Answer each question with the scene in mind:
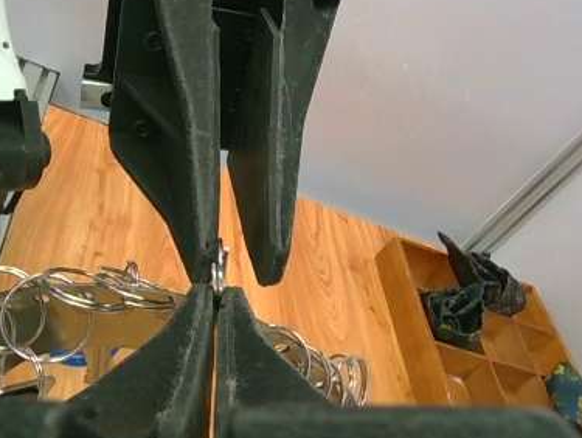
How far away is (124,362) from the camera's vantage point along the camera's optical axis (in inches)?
3.65

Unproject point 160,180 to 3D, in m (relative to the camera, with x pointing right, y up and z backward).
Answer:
(-0.040, 0.012, -0.183)

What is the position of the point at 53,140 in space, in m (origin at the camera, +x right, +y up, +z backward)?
(-0.271, 0.089, -0.670)

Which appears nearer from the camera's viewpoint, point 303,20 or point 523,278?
point 303,20

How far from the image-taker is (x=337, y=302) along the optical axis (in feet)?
2.425

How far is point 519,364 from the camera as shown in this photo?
79.1 cm

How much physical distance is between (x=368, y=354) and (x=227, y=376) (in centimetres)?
63.7

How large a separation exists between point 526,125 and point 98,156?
1.993ft

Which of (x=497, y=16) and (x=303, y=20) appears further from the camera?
(x=497, y=16)

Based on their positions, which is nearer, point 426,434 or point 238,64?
point 426,434

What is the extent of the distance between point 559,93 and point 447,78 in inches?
6.70

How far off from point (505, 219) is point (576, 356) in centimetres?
25.0

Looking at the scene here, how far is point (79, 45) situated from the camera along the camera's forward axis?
73.8cm

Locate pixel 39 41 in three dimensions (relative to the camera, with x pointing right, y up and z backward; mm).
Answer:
(-314, 222, -730)

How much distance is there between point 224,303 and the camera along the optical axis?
128 mm

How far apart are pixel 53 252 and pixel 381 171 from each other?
525 mm

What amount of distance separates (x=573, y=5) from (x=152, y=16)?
756mm

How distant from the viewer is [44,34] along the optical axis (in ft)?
2.375

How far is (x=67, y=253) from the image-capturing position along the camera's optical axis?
56.9cm

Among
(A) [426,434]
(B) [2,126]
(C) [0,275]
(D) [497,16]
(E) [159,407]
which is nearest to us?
(A) [426,434]

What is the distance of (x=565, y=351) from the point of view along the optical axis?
845mm

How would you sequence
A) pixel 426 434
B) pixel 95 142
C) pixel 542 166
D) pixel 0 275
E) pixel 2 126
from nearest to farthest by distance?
pixel 426 434 → pixel 2 126 → pixel 0 275 → pixel 95 142 → pixel 542 166

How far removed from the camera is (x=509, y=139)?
0.917m
